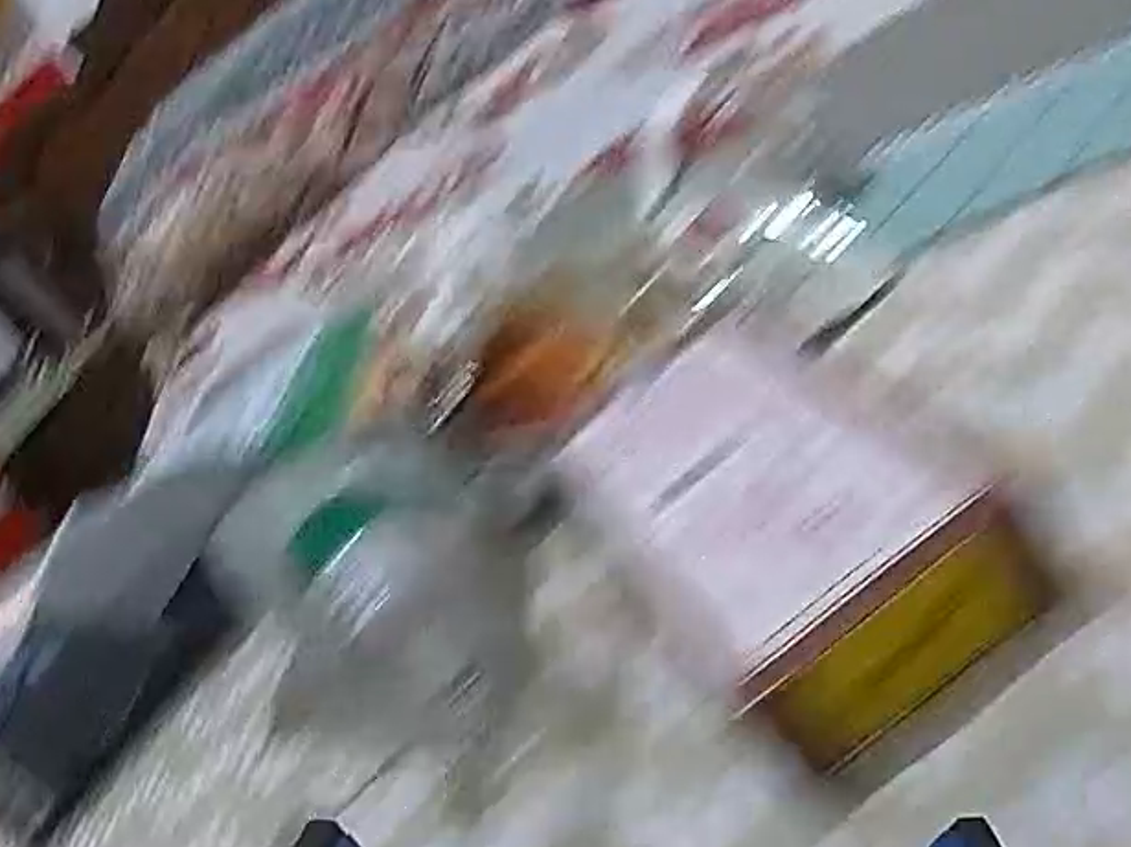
the box located at 828,563 width estimate: 56mm
the box located at 828,563 distance to camera: 183mm
